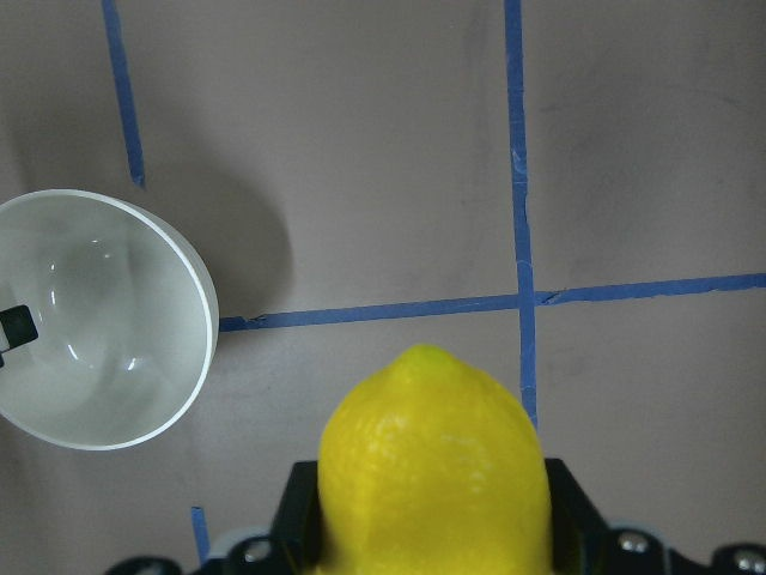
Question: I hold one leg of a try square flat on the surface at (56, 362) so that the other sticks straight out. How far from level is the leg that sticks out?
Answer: roughly 22°

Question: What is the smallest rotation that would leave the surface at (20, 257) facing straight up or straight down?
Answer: roughly 86°

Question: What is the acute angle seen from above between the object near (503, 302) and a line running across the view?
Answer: roughly 5°

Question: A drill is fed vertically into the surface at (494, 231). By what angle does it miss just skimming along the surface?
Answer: roughly 90°

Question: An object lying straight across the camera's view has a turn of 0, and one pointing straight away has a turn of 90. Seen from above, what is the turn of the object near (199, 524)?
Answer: roughly 86°

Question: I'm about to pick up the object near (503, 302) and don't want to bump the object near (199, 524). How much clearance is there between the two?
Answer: roughly 0.140 metres

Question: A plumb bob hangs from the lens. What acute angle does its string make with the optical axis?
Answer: roughly 13°

